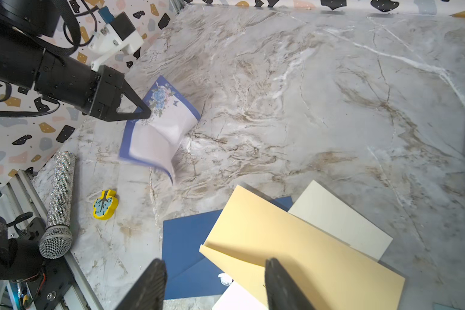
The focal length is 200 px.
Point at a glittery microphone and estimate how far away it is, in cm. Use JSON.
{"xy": [54, 242], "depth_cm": 36.9}
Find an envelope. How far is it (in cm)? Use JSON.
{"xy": [193, 274], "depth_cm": 30.1}
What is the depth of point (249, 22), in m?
0.549
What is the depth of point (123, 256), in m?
0.359
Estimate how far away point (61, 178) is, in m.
0.454
